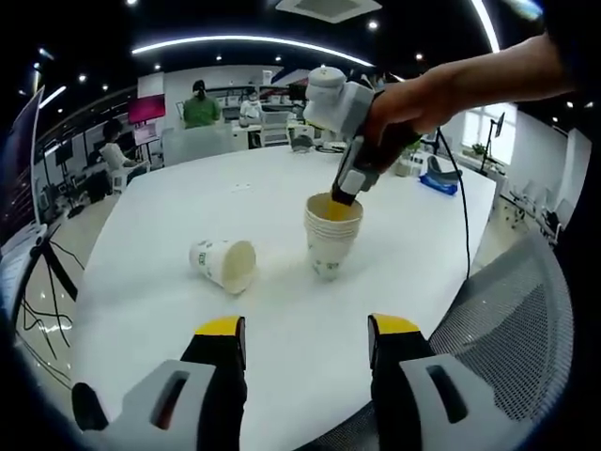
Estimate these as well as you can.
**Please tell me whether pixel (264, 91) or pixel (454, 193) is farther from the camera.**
pixel (264, 91)

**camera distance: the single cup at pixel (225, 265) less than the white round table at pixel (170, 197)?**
yep

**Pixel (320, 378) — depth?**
approx. 16.6 cm

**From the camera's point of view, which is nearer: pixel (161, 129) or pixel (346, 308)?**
pixel (346, 308)

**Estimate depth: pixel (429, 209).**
approx. 51.8 cm

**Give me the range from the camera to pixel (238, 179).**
approx. 65.1 cm

